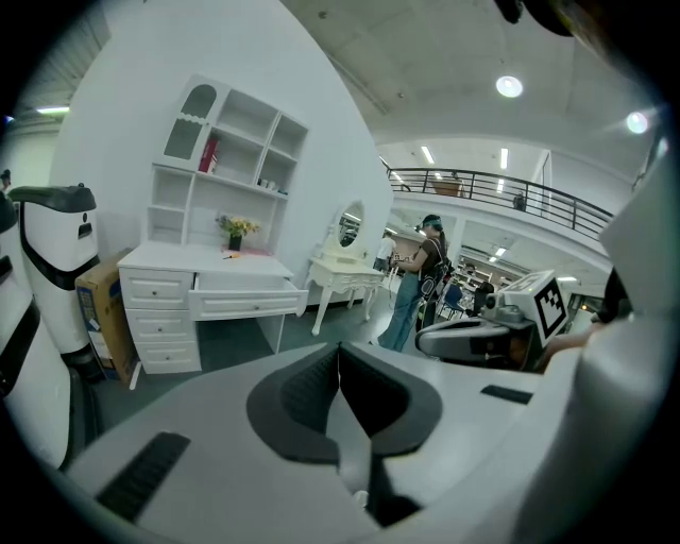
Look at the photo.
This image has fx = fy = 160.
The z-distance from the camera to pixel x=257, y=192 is 4.1 feet.
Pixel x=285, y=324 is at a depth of 5.6 feet.
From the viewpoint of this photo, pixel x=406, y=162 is 14.0 feet away.
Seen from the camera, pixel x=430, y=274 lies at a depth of 4.7 feet.
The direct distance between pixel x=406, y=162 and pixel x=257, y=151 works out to 15.9 feet.
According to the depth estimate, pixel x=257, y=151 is 3.5 feet from the camera.
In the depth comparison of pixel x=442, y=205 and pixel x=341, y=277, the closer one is pixel x=341, y=277.
